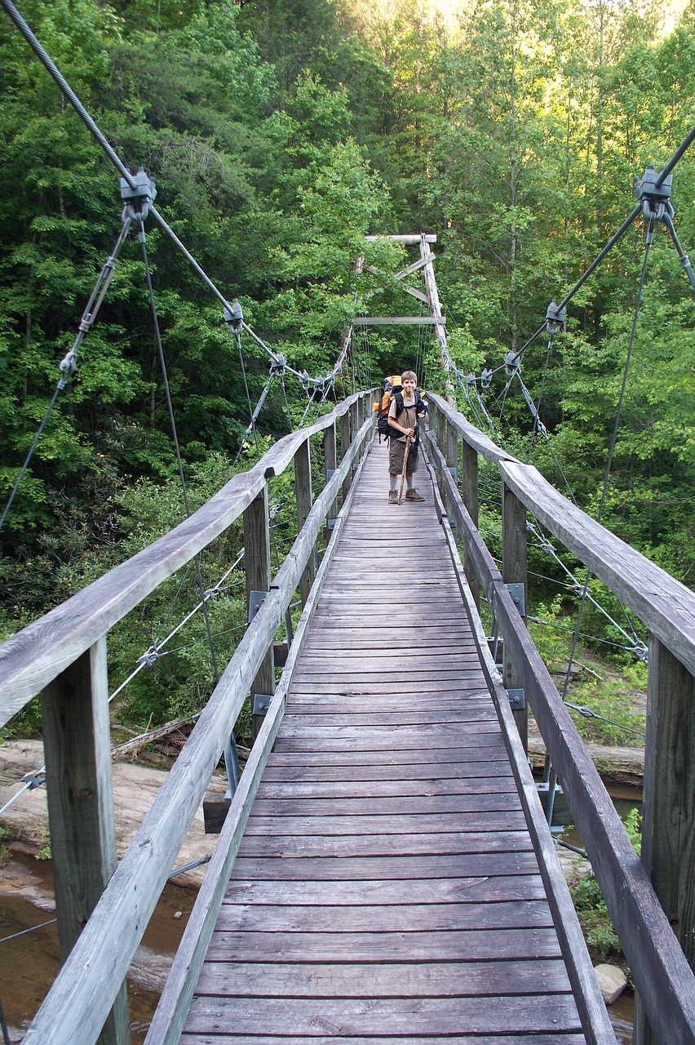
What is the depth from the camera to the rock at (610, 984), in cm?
500.4
